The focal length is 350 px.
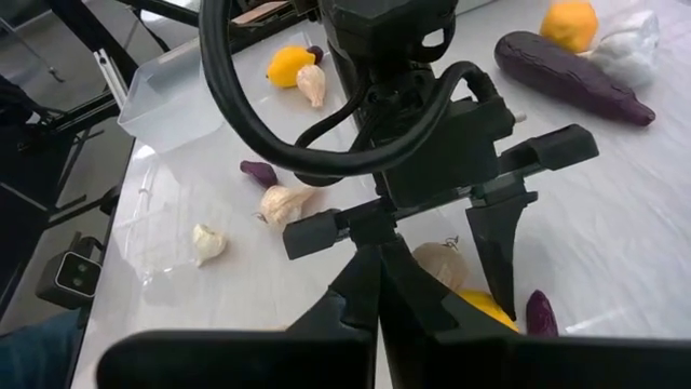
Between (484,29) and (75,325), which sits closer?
(75,325)

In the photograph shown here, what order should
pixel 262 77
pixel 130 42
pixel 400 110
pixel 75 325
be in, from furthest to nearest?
pixel 130 42, pixel 262 77, pixel 75 325, pixel 400 110

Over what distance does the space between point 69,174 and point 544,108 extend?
3014 millimetres

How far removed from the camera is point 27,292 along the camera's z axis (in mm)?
1785

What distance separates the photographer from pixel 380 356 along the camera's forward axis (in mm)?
242

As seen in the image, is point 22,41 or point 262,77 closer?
point 262,77

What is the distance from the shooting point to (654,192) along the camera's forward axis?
25.0 centimetres

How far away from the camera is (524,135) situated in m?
0.320

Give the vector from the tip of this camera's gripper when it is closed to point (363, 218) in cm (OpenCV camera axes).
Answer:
(0.0, -0.5, 9.6)

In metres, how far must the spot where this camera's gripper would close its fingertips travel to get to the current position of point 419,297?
0.040

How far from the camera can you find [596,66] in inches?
12.04

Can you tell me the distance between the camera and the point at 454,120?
0.483ft

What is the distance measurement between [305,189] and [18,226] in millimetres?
2464

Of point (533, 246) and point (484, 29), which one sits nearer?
point (533, 246)

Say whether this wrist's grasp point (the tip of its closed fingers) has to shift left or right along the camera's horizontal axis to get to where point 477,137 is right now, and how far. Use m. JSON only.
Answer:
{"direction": "right", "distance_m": 0.046}

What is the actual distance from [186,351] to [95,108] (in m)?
0.820

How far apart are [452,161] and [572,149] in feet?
0.282

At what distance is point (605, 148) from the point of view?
285 mm

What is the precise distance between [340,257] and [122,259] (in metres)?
0.268

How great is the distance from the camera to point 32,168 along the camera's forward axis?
2200mm

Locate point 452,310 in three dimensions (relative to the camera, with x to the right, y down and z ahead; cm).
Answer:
(2.0, 2.1, 6.5)

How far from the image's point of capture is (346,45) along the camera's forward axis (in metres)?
0.156

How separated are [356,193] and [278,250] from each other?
9.3cm

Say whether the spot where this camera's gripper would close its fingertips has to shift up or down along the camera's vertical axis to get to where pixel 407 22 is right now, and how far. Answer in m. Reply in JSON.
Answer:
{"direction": "up", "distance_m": 0.090}

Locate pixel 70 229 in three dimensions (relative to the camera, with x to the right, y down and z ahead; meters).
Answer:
(-1.602, 0.196, 2.010)

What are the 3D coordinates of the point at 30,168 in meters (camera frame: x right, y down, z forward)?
(-1.992, -0.176, 2.184)

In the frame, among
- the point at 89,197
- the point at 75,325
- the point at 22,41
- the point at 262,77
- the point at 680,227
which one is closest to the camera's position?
the point at 680,227
